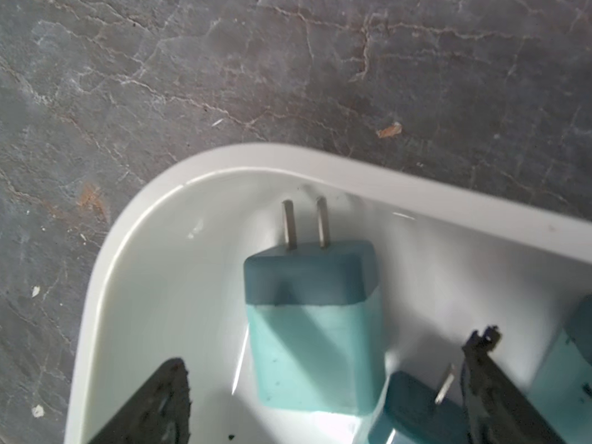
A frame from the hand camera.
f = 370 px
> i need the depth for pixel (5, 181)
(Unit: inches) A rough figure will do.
approx. 8 inches
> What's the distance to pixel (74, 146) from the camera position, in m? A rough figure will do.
approx. 0.18 metres
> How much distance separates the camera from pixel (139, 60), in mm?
approx. 161 millimetres
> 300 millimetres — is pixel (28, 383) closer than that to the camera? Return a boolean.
true
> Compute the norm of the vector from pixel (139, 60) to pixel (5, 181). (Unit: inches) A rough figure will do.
approx. 4 inches
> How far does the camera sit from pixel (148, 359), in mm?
approx. 133 millimetres
